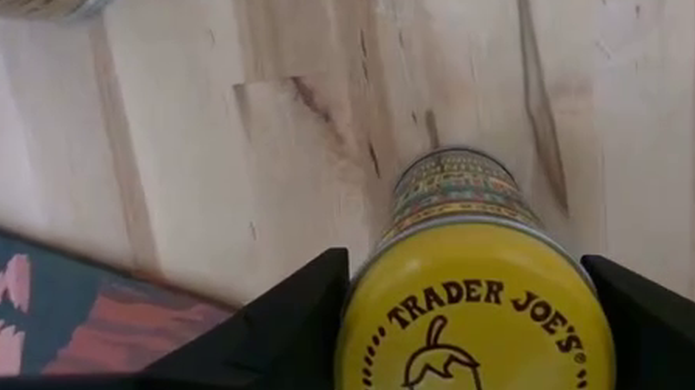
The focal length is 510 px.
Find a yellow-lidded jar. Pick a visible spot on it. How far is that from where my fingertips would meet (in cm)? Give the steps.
Where the fingertips would meet: at (470, 273), depth: about 10.9 cm
Yellow-lidded jar: at (476, 350), depth: about 8.2 cm
Ahead = object depth - fingertip depth = 8.2 - 10.9 = -2.7 cm
Right of the fingertips: about -0.2 cm
Down from the fingertips: about 0.8 cm
Distance = sqrt(ahead^2 + right^2 + down^2) = sqrt((-2.7)^2 + (-0.2)^2 + 0.8^2) = 2.8 cm
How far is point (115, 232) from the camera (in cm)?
20.3
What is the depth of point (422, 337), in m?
0.08
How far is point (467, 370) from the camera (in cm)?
8.3
